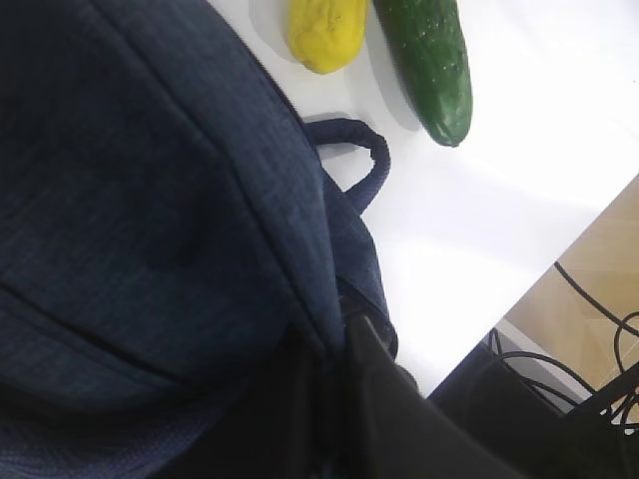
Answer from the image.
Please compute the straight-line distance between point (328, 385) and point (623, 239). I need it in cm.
172.4 centimeters.
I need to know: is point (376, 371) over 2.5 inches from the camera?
Yep.
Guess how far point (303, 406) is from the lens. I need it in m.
0.080 meters.
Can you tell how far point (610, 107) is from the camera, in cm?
40.0 centimeters.
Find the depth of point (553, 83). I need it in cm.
37.6 centimeters.
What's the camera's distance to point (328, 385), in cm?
9.6 centimeters.
